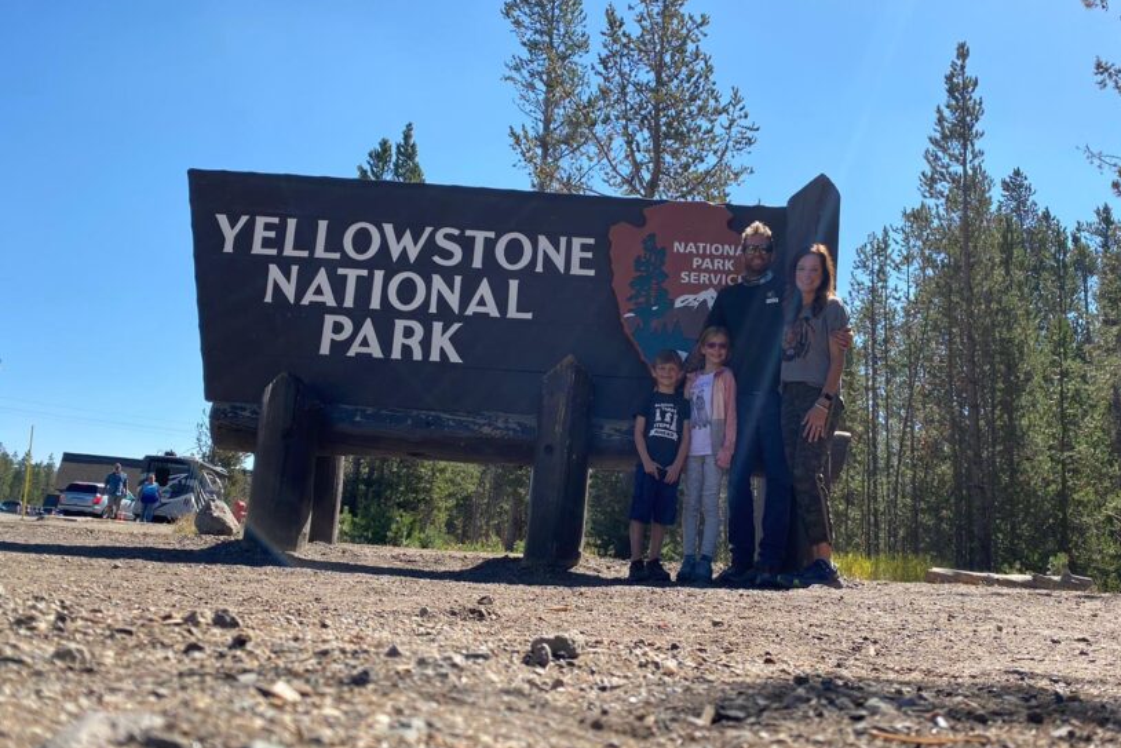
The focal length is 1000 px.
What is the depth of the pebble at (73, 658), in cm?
223.1
